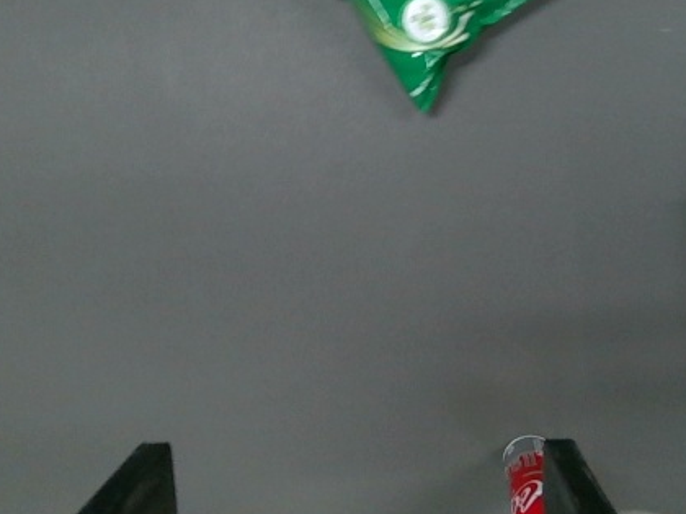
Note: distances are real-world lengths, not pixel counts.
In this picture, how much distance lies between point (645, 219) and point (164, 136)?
446mm

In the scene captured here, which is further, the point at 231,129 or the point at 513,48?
the point at 231,129

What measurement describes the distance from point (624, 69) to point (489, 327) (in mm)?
258

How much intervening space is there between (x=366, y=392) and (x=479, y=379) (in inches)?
4.25

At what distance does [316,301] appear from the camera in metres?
0.604

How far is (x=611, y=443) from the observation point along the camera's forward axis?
0.577m

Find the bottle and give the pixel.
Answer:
(533, 509)

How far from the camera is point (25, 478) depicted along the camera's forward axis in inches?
27.11

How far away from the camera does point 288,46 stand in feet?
1.868

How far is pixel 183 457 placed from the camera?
65.4cm

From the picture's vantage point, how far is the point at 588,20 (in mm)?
521

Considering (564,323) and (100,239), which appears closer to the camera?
(564,323)

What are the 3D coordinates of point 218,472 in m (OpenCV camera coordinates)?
(-0.123, 0.215, 0.650)

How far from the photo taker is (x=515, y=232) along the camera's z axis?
1.841ft

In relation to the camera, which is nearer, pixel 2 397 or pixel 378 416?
pixel 378 416

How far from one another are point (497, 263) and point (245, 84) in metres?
0.281

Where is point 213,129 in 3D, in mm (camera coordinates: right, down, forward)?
(-118, -118, 594)

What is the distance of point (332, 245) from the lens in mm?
592
